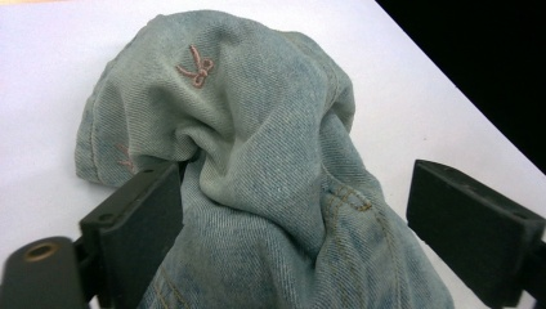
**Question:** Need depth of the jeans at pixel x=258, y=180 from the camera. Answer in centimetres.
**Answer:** 10.0 cm.

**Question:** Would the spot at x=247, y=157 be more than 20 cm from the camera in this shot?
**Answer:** Nope.

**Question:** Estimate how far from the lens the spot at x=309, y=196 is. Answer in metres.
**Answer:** 0.101 m.

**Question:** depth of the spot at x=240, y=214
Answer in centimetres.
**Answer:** 10.6 cm.

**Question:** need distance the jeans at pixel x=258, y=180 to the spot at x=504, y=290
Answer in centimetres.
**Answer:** 7.3 cm.

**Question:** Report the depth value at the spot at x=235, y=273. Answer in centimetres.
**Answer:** 9.7 cm.

